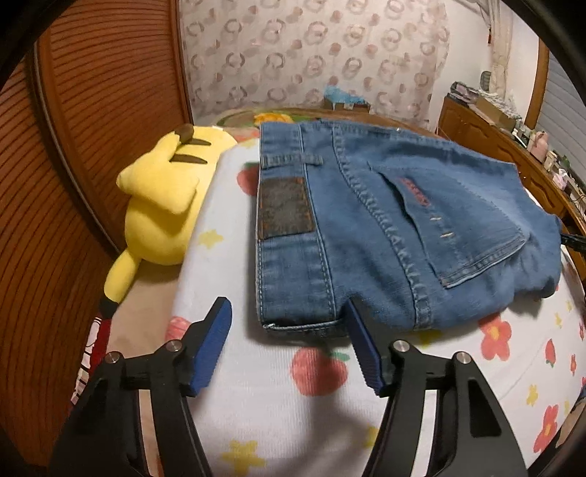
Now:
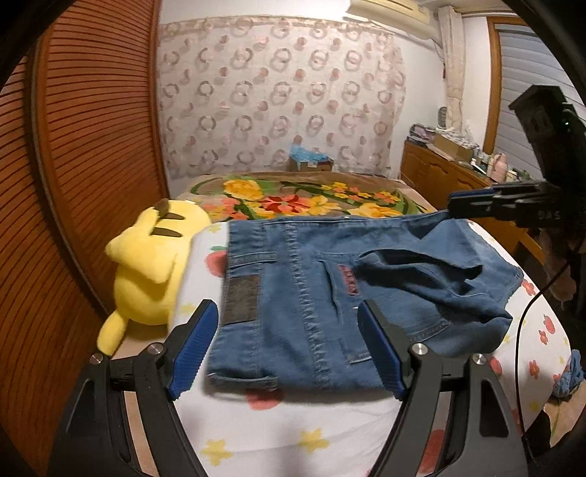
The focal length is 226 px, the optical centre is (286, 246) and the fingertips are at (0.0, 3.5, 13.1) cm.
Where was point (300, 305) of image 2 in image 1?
[373, 216]
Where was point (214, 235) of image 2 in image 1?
[245, 151]
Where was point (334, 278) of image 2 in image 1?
[400, 188]
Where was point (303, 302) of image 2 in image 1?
[376, 213]
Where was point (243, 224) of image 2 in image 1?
[278, 125]
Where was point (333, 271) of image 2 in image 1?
[396, 181]
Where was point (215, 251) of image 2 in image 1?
[245, 168]
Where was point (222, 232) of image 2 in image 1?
[255, 146]
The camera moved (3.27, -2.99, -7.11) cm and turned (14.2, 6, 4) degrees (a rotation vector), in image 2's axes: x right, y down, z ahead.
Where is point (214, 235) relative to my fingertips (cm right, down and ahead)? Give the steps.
Match in image 1: (245, 151)
Lens distortion: too large to triangulate
Estimated depth ≈ 35.9 cm
Right of the camera ≈ -11.9 cm
Down from the camera ≈ -1.8 cm
Offset = (right, down, depth) - fingertips = (-11.9, -1.8, 35.9) - (0.0, 3.5, 13.1) = (-11.9, -5.3, 22.8) cm
Would closing now pinch that exact spot? no
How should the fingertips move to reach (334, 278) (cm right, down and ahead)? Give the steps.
Match in image 1: (400, 188)
Lens distortion: too large to triangulate
Estimated depth ≈ 24.6 cm
Right of the camera = (x - centre x) · depth / focal length = (334 - 286) · 24.6 / 226 = 5.2 cm
Down from the camera = (y - centre y) · depth / focal length = (278 - 246) · 24.6 / 226 = 3.5 cm
Offset = (right, down, depth) - fingertips = (5.2, 3.5, 24.6) - (0.0, 3.5, 13.1) = (5.2, 0.0, 11.5) cm
Would closing now pinch that exact spot? no
